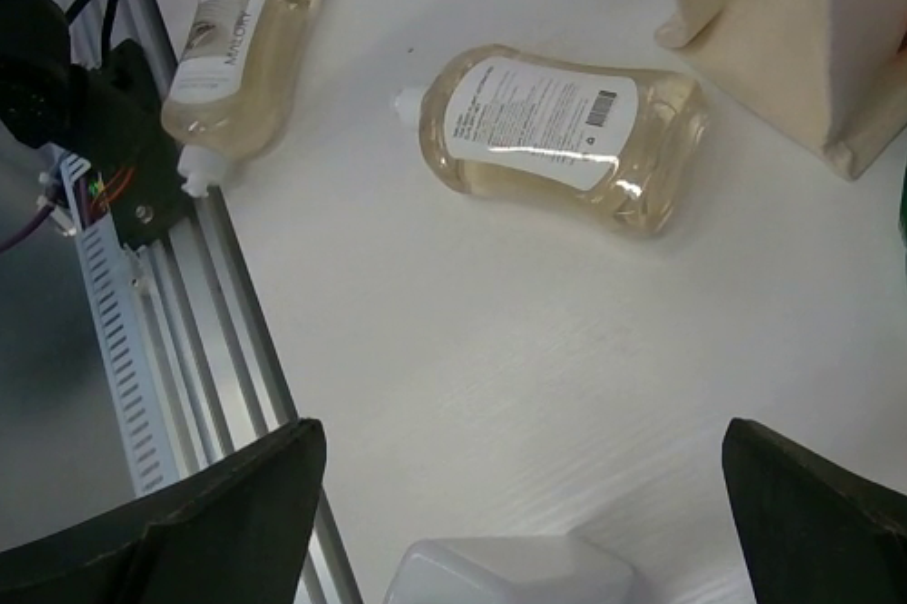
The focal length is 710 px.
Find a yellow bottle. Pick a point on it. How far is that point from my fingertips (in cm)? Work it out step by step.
Where the fingertips would meet: pixel (521, 437), depth ≈ 14.9 cm
Yellow bottle: pixel (512, 124), depth ≈ 39.5 cm
Ahead = object depth - fingertip depth = 39.5 - 14.9 = 24.6 cm
Right of the fingertips ≈ -0.8 cm
Down from the fingertips ≈ -14.2 cm
Straight-line distance = √(ahead² + right² + down²) = √(24.6² + (-0.8)² + (-14.2)²) = 28.4 cm
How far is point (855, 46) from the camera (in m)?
0.293
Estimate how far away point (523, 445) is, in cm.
40.1
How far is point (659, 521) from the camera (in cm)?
36.4
